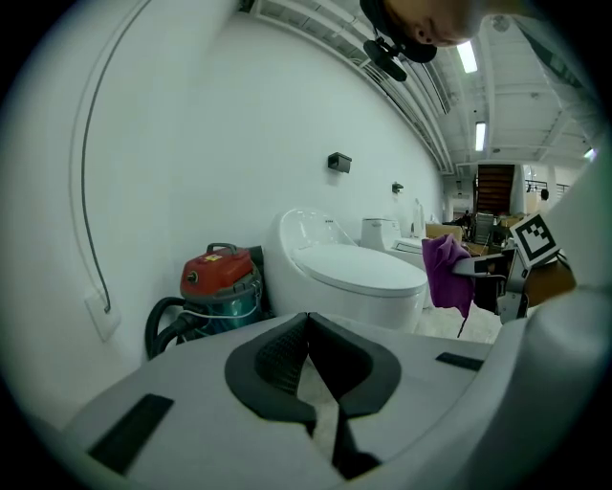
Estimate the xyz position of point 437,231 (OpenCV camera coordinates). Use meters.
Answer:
(2.114, -0.202, 1.835)

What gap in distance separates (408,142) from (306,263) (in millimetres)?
3008

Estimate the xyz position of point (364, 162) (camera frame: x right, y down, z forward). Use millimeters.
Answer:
(612, -835, 1307)

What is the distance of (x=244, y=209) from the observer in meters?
0.80

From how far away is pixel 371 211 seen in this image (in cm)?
146.1

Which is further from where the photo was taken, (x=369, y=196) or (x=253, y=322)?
(x=369, y=196)

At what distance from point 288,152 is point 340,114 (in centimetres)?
76.4

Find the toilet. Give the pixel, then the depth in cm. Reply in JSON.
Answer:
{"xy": [348, 272], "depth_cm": 36.3}

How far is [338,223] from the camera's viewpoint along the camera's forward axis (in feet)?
4.00

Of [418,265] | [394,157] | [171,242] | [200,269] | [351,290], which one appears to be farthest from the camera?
[394,157]

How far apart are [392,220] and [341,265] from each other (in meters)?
1.03

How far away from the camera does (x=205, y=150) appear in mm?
624

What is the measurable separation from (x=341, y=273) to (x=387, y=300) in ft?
0.41

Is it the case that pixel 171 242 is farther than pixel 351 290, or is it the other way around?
pixel 171 242

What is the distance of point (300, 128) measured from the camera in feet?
2.95

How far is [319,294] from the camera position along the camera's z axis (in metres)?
0.36

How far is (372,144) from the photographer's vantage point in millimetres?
1355

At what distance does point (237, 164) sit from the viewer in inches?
28.91
